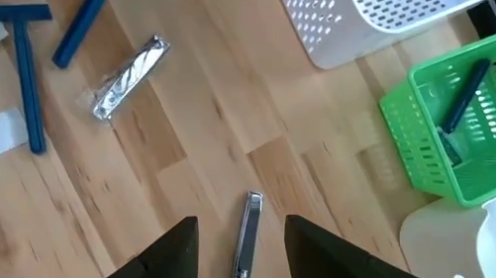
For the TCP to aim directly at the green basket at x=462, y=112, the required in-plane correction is 22.0 cm to the right and 0.4 cm up.
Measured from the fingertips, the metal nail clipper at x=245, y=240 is 14.9 cm away.
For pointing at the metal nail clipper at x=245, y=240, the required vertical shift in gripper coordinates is down.
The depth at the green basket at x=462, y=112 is 29.7 cm.
